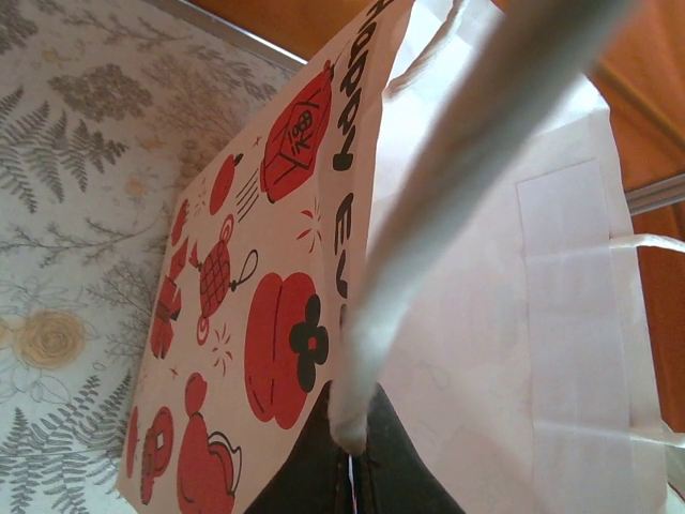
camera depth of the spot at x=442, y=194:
11.9 cm
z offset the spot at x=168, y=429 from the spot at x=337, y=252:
5.8 cm
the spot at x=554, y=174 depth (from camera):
18.7 cm
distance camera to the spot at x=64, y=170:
31.5 cm
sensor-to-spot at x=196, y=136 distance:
38.5 cm
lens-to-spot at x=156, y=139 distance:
36.2 cm
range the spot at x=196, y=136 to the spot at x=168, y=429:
30.9 cm
